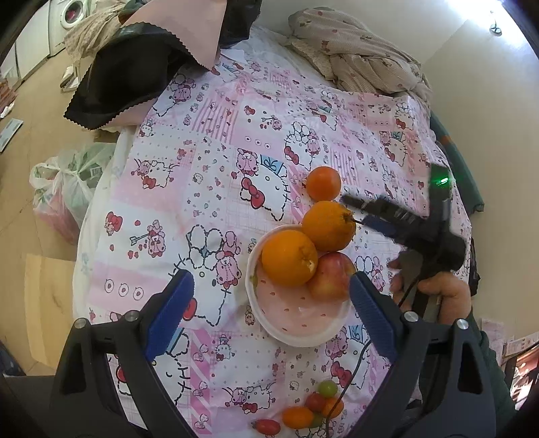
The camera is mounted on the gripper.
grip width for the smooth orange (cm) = 8.1
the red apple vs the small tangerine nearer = red apple
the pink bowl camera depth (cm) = 27.6
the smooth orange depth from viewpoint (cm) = 26.8
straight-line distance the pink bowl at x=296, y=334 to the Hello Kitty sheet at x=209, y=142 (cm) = 35.6
